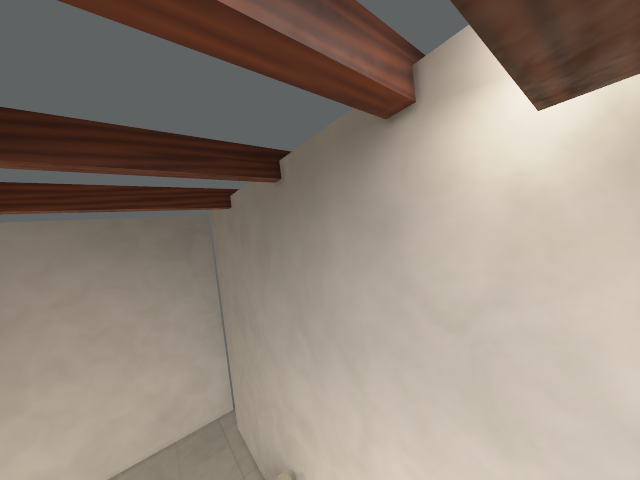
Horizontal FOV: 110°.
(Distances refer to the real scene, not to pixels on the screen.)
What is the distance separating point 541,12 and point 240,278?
8.834ft

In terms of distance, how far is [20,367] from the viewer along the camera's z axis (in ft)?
8.26

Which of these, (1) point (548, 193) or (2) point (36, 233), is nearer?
(1) point (548, 193)

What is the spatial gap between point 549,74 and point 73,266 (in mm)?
4237

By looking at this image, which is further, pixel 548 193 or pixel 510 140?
pixel 510 140

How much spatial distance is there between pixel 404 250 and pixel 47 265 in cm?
400.9

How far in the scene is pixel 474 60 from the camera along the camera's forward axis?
0.66 m

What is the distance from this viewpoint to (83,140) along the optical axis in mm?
1001

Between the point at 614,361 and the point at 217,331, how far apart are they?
13.874 feet

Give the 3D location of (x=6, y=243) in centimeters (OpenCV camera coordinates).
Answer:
(-349.3, 3.9, 250.8)

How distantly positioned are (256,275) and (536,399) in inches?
77.52

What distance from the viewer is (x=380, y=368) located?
106.5 cm

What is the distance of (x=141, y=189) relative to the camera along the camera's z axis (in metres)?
2.06

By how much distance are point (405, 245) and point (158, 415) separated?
4.34 m

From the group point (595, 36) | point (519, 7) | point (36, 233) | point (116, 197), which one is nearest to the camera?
point (519, 7)

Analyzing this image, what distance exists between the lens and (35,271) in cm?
262.2

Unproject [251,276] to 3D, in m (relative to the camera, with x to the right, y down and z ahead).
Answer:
(-0.695, 0.370, 2.282)

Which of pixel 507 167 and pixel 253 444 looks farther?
pixel 253 444

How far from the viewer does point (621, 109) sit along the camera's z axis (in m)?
0.47

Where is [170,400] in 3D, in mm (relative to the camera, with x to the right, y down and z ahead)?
(-2212, 2374, 3329)

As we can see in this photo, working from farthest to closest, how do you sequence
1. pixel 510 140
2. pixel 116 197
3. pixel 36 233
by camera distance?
pixel 36 233
pixel 116 197
pixel 510 140

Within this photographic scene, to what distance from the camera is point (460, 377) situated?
782mm

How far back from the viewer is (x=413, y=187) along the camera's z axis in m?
0.84
